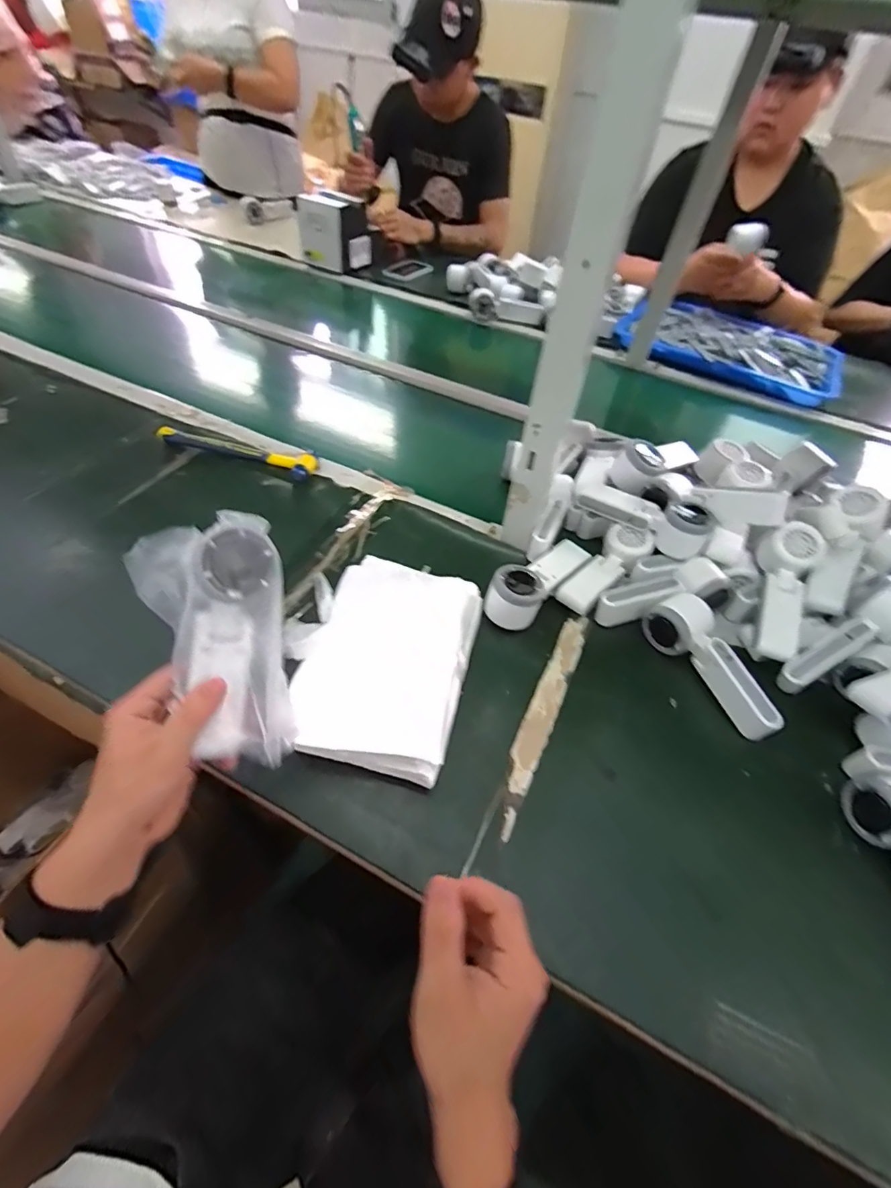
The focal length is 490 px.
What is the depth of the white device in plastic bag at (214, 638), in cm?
35.4
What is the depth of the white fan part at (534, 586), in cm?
59.5
